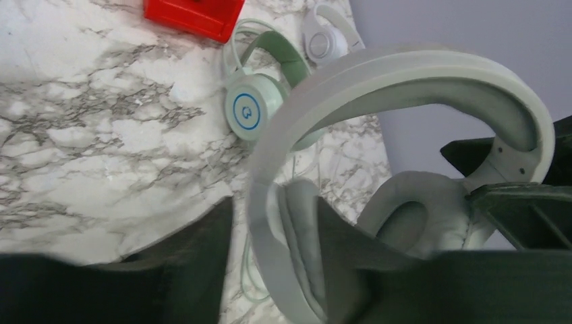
Is the distance from the camera to pixel column 76, row 84 greater than the distance to pixel column 427, row 244?
Options: No | Yes
Yes
I need the actual distance from pixel column 127, row 198 to pixel column 245, row 22, not the on-screen one.
Options: 22.6 centimeters | 33.2 centimeters | 15.4 centimeters | 48.8 centimeters
33.2 centimeters
Quick one: pixel column 552, row 98 or pixel column 48, row 221, which is farther out from the camera?
Options: pixel column 48, row 221 | pixel column 552, row 98
pixel column 552, row 98
How far from the camera would you say pixel column 127, row 198 is?
Options: 76.8 centimeters | 33.5 centimeters | 50.7 centimeters
33.5 centimeters
Which is closer to where the photo was taken from, pixel column 470, row 163 or pixel column 245, row 22?
Options: pixel column 470, row 163 | pixel column 245, row 22
pixel column 470, row 163
